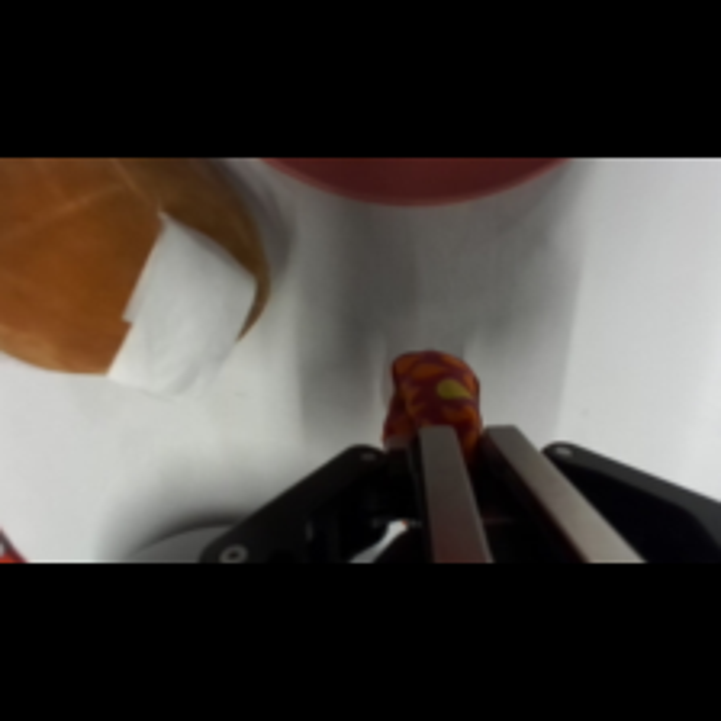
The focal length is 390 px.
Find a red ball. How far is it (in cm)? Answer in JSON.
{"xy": [432, 397], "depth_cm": 13.1}
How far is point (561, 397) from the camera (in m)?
0.20
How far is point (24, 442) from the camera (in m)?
0.19
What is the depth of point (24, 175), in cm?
8.8
